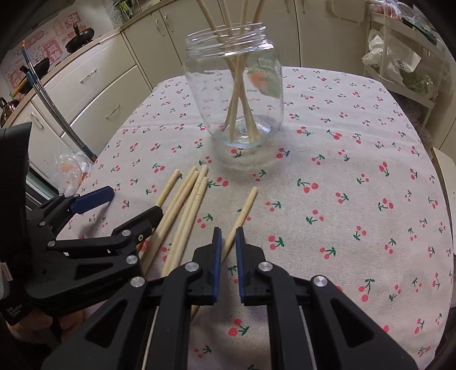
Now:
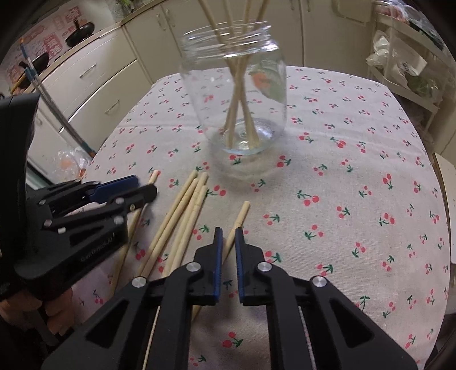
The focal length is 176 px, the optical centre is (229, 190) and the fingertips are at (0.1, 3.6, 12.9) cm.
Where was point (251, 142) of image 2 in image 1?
[251, 135]
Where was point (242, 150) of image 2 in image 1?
[242, 143]
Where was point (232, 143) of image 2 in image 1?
[233, 137]
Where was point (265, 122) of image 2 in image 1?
[264, 118]
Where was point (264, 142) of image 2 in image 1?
[263, 136]
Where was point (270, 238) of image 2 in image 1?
[272, 223]
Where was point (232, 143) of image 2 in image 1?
[233, 138]
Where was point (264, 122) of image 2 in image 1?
[263, 118]
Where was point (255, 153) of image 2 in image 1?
[255, 146]
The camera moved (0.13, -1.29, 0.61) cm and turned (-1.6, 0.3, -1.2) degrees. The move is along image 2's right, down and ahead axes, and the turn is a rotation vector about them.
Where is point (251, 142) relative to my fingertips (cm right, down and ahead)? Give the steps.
In image 1: (251, 135)
Lens distortion: small
Without the rotation = (251, 135) rotated by (1.6, -0.3, 1.2) degrees = (251, 130)
Parallax in y = 130 - 142 = -12 px
Pixels from centre = 130 - 190 = -60 px
Depth = (focal length × move down - pixels from centre × move ahead) / parallax = (176 × (-1.29) - (-60) × 0.61) / (-12) = (-227.04 - (-36.6)) / (-12) = -190.44 / (-12) = 15.9 cm
Right of the camera ≈ 2.0 cm
Down from the camera ≈ -4.5 cm
Offset = (right, down, depth) - fingertips = (2.0, -4.5, 15.9) - (0.1, 3.6, 12.9) = (1.9, -8.1, 3.0) cm
Would the fingertips close on that exact spot? no
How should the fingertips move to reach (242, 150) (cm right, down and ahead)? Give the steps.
In image 1: (242, 143)
Lens distortion: small
Without the rotation = (242, 143) rotated by (1.6, -0.3, 1.2) degrees = (242, 138)
Parallax in y = 138 - 150 = -12 px
Pixels from centre = 138 - 190 = -52 px
Depth = (focal length × move down - pixels from centre × move ahead) / parallax = (176 × (-1.29) - (-52) × 0.61) / (-12) = (-227.04 - (-31.72)) / (-12) = -195.32 / (-12) = 16.3 cm
Right of the camera = (x - centre x) × depth / focal length = (242 - 229) × 16.3 / 176 = 1.2 cm
Down from the camera = (y - centre y) × depth / focal length = (150 - 190) × 16.3 / 176 = -3.7 cm
Offset = (right, down, depth) - fingertips = (1.2, -3.7, 16.3) - (0.1, 3.6, 12.9) = (1.1, -7.3, 3.4) cm
Would the fingertips close on that exact spot? no
